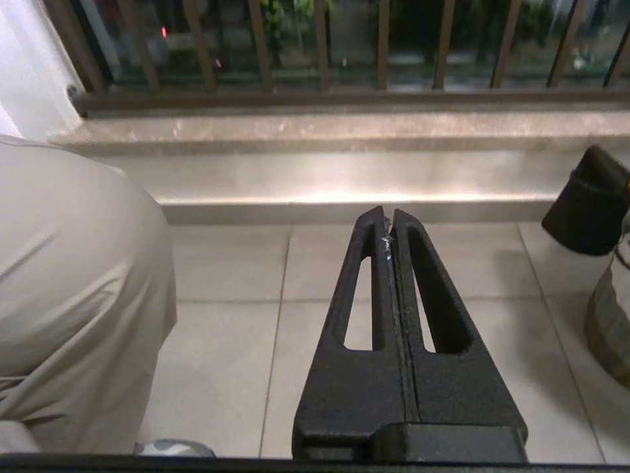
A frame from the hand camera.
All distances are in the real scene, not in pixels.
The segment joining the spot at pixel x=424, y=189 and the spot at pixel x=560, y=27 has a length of 43 cm.
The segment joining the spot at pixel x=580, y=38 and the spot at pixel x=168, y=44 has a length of 86 cm.
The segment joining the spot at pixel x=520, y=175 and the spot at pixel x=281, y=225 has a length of 60 cm.
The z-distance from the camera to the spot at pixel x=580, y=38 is 85 cm.
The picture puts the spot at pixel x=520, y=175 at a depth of 98 cm.
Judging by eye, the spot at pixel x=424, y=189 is 102 cm from the camera.
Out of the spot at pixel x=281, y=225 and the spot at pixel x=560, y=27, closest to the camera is the spot at pixel x=560, y=27.
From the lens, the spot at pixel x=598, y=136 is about 86 cm away.
